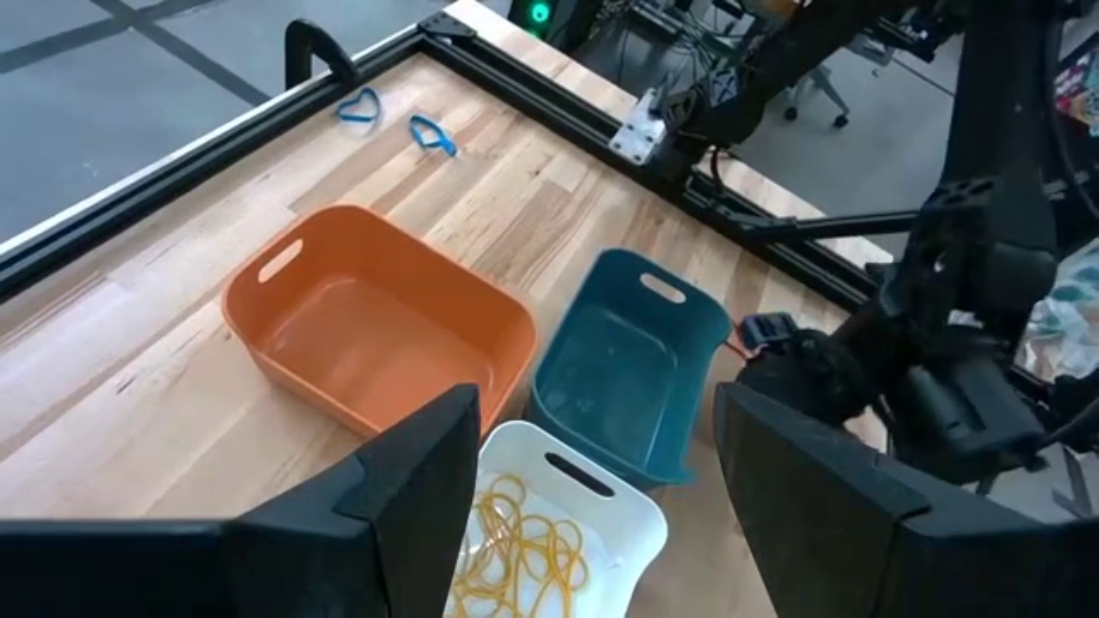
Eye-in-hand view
how wide would u say the orange basket near (371,325) is
Measure in cm. Number only.
15.1
what is distance of the orange basket near (371,325) to the camera
Measure in cm. Number only.
48.2
How long is the orange basket near (371,325) from one end to the other? Measure in cm. Number only.
22.0
which one is more distant the white basket near (620,517) or the black frame rail
black frame rail
